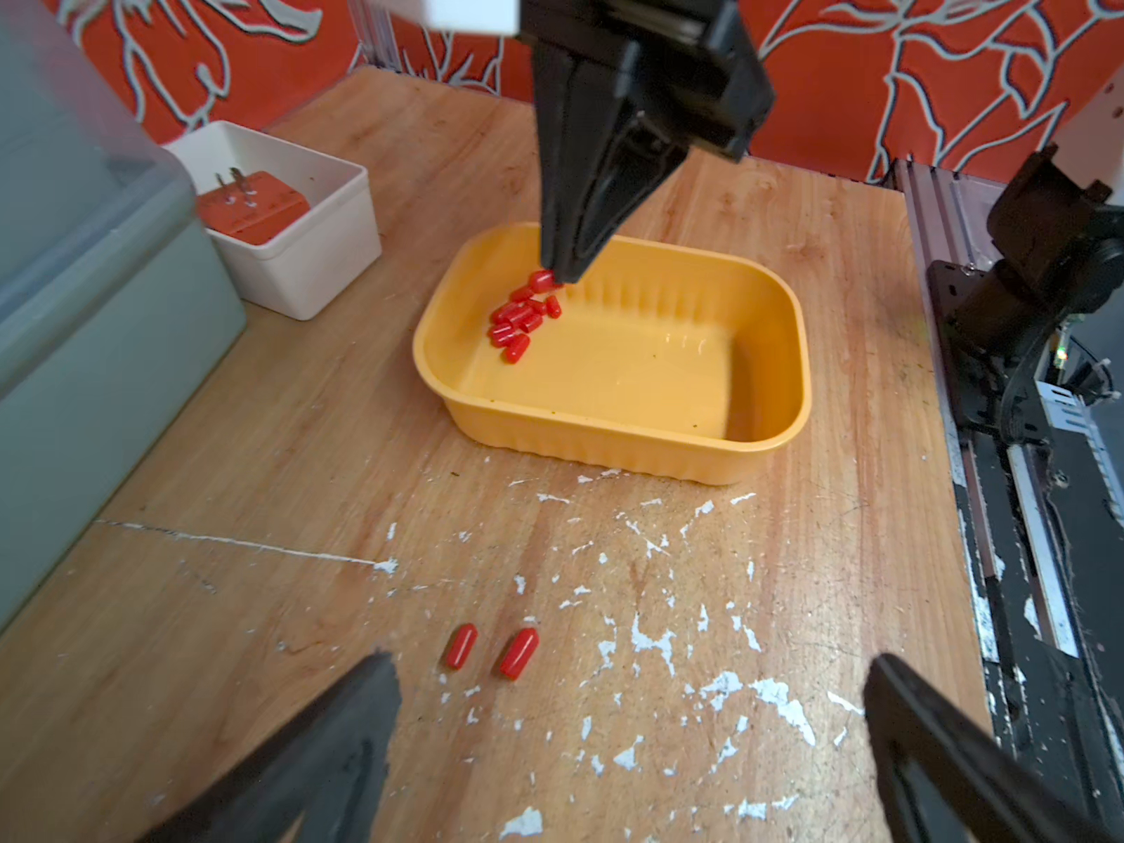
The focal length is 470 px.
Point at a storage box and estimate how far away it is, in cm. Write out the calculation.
Location: (661, 381)
Edges: (596, 464), (635, 240)
Apparent span = √((635 − 596)² + (464 − 240)²) = 227 px
Actual span ≈ 16.4 cm
Distance = focal length × actual span / apparent span = 470 × 16.4 / 227 = 34.0 cm
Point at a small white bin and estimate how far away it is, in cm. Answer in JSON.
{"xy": [291, 273], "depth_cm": 33.1}
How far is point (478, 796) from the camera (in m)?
0.218
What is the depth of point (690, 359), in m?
0.382
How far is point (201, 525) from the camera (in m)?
0.275
